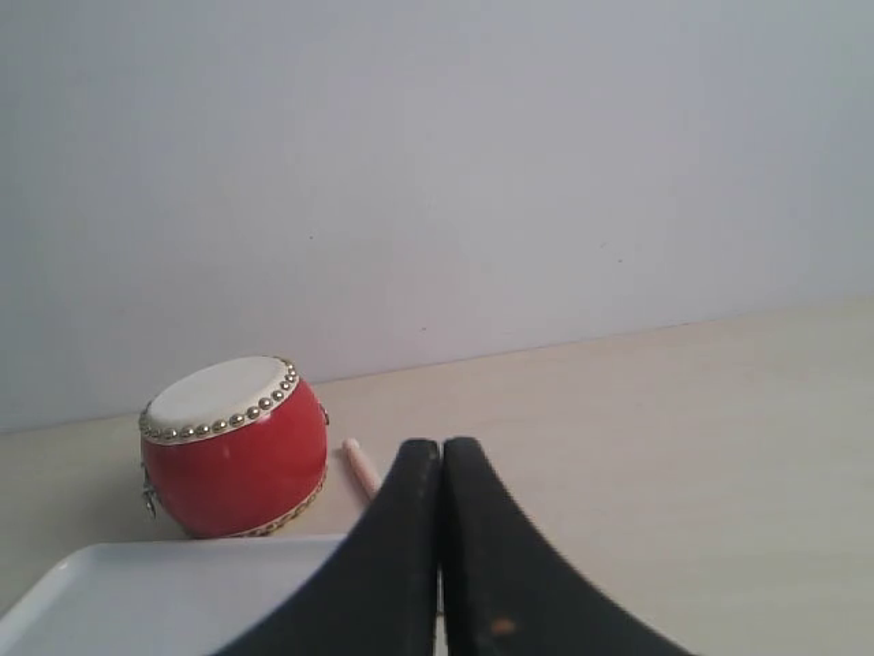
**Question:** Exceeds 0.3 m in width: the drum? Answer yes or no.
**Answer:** No

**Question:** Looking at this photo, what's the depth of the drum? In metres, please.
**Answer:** Approx. 0.494 m

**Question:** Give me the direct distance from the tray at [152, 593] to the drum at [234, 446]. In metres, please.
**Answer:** Approx. 0.114 m

